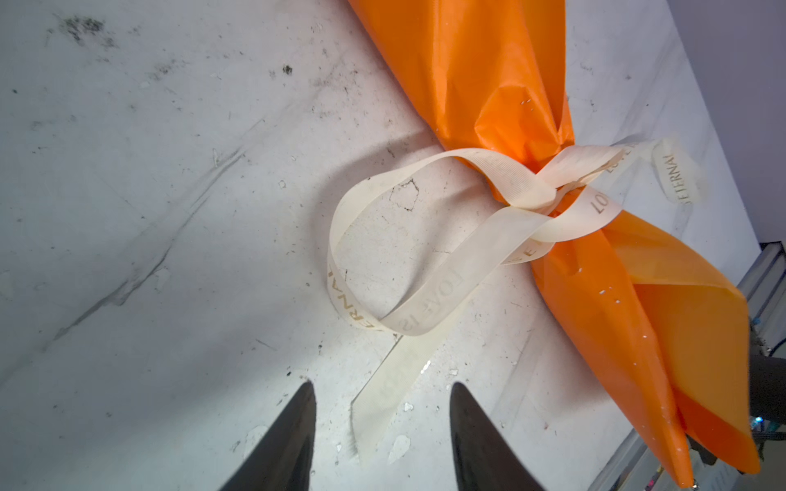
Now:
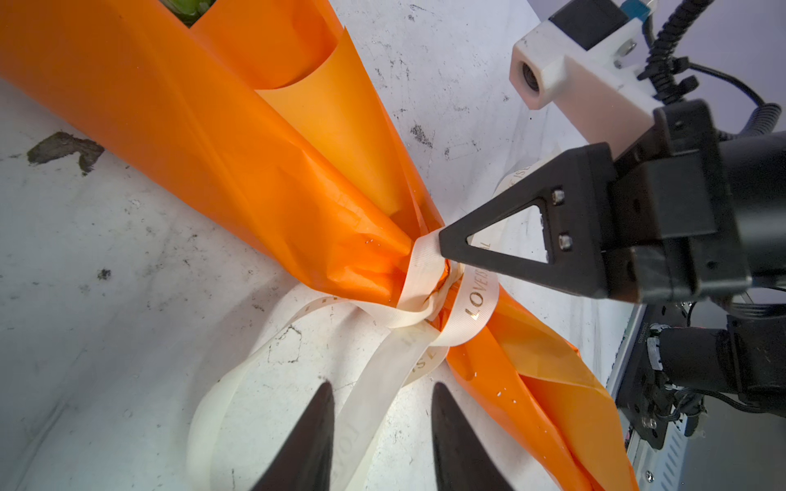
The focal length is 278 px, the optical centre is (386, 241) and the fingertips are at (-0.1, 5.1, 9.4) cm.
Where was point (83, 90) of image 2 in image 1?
out of view
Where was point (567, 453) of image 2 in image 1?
[661, 365]
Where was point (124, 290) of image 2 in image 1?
[298, 89]
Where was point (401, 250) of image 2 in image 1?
[548, 126]
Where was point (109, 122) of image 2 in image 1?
out of view
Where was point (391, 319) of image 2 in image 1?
[519, 191]
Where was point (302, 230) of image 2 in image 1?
[471, 71]
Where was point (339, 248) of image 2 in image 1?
[498, 98]
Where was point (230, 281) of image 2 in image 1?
[374, 121]
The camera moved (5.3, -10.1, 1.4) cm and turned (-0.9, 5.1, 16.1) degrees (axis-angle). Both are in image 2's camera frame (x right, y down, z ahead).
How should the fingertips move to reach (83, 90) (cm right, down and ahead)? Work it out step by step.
Match in image 1: out of view, so can't triangulate
Depth by eye: about 12.2 cm
Right of the camera: about -13.4 cm
Down from the camera: about -6.3 cm
From the fingertips = (right, down, depth) - fingertips = (-13.4, -6.3, 12.2) - (-0.1, 5.1, 9.4) = (-13.3, -11.4, 2.8) cm
Would the fingertips close on that exact spot? no
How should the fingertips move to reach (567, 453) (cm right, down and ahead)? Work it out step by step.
Match in image 1: (661, 365)
Lens distortion: small
Corrected for the turn = (661, 365) rotated by (0.9, -5.1, -16.1) degrees = (635, 279)
Parallax in y = 279 - 453 = -174 px
Pixels from centre = 279 - 241 = 38 px
Depth = (focal length * move down - pixels from centre * move ahead) / parallax = (278 * (-10.1) - 38 * 1.4) / (-174) = (-2807.8 - 53.2) / (-174) = -2861 / (-174) = 16.4 cm
Right of the camera: about 10.8 cm
Down from the camera: about 11.8 cm
From the fingertips = (right, down, depth) - fingertips = (10.8, 11.8, 16.4) - (-0.1, 5.1, 9.4) = (10.9, 6.7, 7.0) cm
Would the fingertips close on that exact spot? no
